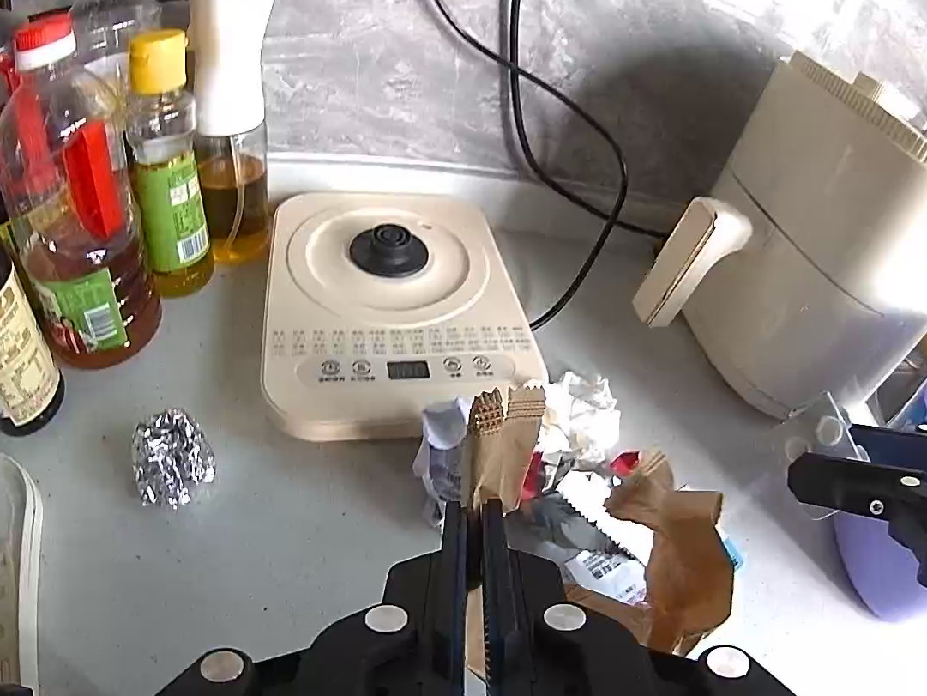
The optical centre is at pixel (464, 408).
Measured from the camera, what are the coordinates of the cream cooker along x right, y down, z forward? Please use millimetres.
(-44, -43, 326)
Locate the foil ball in 3D relative to the camera. Output x, y, z in millimetres, where the axes are x right, y down, z forward.
(-143, 35, 227)
Assuming the axes x right, y down, z forward, what is the location of the bottles in millimetres relative to the camera?
(-207, -87, 211)
